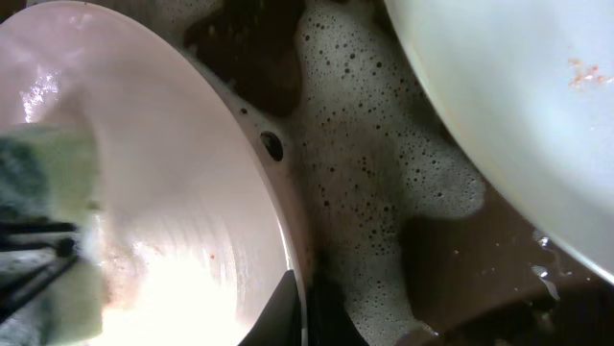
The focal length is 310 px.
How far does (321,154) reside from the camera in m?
0.092

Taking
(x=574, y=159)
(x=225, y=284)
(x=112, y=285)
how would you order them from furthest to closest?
(x=112, y=285), (x=225, y=284), (x=574, y=159)

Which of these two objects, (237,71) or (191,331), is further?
(191,331)

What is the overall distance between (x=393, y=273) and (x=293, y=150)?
47 mm

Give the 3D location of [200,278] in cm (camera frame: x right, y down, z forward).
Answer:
(-4.0, 4.1, 11.9)

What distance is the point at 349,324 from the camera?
63 mm

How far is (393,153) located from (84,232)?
14.3cm

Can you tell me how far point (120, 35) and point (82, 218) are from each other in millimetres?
84

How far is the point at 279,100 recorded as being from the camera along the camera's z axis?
0.095m

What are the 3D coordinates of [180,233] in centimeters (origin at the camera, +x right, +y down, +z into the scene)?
(-4.7, 2.3, 12.0)

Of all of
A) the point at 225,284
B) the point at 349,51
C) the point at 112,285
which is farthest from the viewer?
the point at 112,285

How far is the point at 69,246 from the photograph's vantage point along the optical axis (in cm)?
13.8

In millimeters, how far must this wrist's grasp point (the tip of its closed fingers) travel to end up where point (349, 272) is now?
15

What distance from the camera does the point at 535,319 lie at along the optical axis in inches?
2.99

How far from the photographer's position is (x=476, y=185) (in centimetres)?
7.7

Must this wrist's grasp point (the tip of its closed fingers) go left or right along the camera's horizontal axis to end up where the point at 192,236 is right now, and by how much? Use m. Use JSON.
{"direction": "left", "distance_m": 0.042}

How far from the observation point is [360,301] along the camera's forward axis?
0.311 ft

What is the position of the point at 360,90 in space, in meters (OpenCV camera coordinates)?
(0.015, -0.022, 0.084)

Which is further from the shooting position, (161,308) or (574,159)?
(161,308)

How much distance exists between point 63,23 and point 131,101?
0.046m

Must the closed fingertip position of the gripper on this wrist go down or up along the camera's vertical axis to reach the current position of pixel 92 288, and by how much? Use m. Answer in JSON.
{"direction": "down", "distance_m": 0.022}

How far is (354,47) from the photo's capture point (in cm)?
8.3

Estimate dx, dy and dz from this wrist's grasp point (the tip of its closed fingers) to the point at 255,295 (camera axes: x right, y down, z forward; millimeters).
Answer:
(-17, 8, 14)

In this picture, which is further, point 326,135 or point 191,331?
point 191,331

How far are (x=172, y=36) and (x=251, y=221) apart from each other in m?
0.070

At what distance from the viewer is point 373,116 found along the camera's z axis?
8.4 cm

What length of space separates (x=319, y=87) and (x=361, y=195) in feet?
0.108
